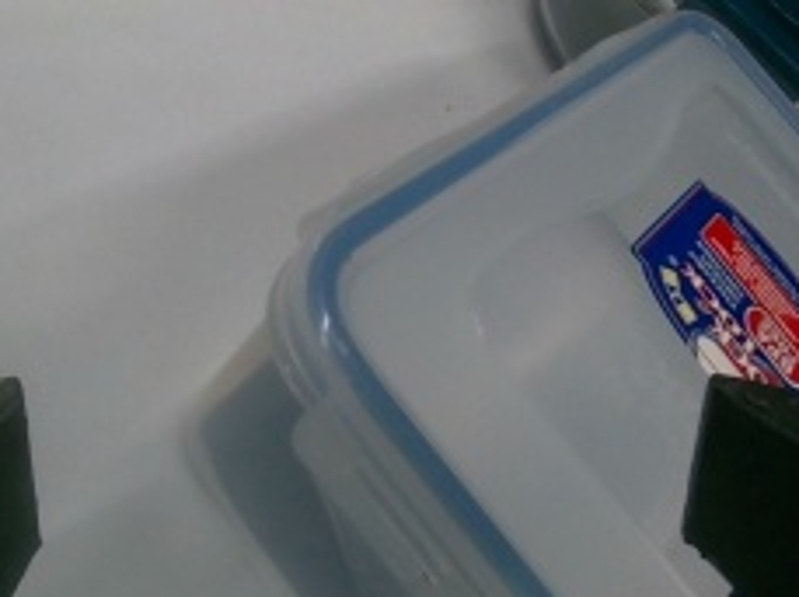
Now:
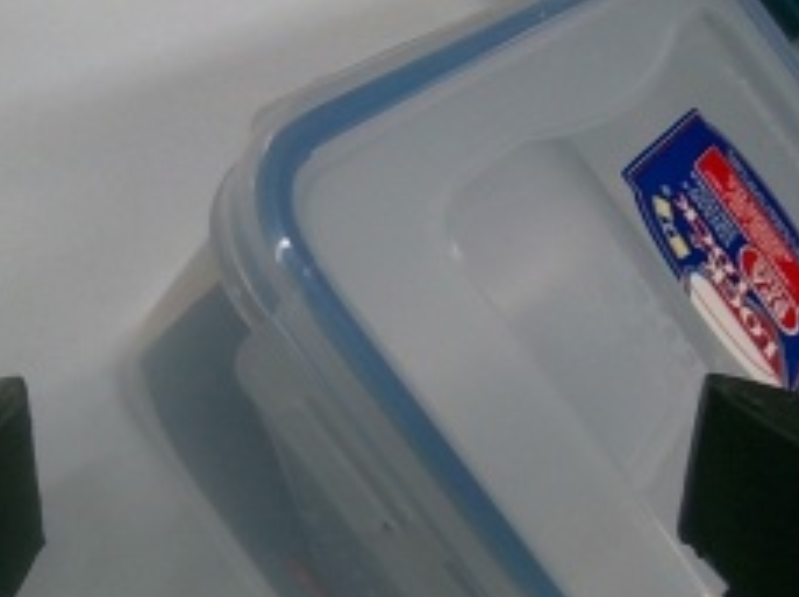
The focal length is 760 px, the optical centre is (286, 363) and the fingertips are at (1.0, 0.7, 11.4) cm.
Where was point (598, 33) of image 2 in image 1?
[607, 116]
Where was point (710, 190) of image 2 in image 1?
[716, 256]
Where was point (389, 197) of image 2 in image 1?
[423, 285]
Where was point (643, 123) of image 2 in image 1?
[651, 199]
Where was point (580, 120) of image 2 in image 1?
[593, 201]
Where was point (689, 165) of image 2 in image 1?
[695, 235]
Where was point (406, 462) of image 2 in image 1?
[443, 518]
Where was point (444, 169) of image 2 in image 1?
[471, 255]
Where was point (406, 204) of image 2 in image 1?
[438, 289]
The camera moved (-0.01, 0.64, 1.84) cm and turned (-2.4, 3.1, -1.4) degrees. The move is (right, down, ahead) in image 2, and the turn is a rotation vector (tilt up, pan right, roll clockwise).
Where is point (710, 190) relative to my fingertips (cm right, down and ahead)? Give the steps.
In image 1: (716, 256)
Lens distortion: small
Without the rotation = (716, 256) rotated by (2.4, -3.1, 1.4) degrees = (669, 237)
Disparity in y = 237 - 190 = 47 px
Pixels from centre = 237 - 363 = -126 px
Depth = (focal length * move down - pixels from centre * move ahead) / disparity = (760 * 0.64 - (-126) * 1.84) / 47 = (486.4 - (-231.84)) / 47 = 718.24 / 47 = 15.3 cm
Right of the camera = (x - centre x) * depth / focal length = (710 - 286) * 15.3 / 760 = 8.5 cm
Down from the camera = (y - centre y) * depth / focal length = (190 - 363) * 15.3 / 760 = -3.5 cm
From the fingertips = (right, down, depth) - fingertips = (8.5, -3.5, 15.3) - (1.0, 0.7, 11.4) = (7.5, -4.2, 3.9) cm
Between the fingers? no
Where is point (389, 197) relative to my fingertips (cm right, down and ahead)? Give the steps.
In image 1: (423, 285)
Lens distortion: small
Without the rotation = (423, 285) rotated by (2.4, -3.1, 1.4) degrees = (384, 256)
Disparity in y = 256 - 197 = 59 px
Pixels from centre = 256 - 363 = -107 px
Depth = (focal length * move down - pixels from centre * move ahead) / disparity = (760 * 0.64 - (-107) * 1.84) / 59 = (486.4 - (-196.88)) / 59 = 683.28 / 59 = 11.6 cm
Right of the camera = (x - centre x) * depth / focal length = (389 - 286) * 11.6 / 760 = 1.6 cm
Down from the camera = (y - centre y) * depth / focal length = (197 - 363) * 11.6 / 760 = -2.5 cm
From the fingertips = (right, down, depth) - fingertips = (1.6, -2.5, 11.6) - (1.0, 0.7, 11.4) = (0.6, -3.2, 0.2) cm
Between the fingers? no
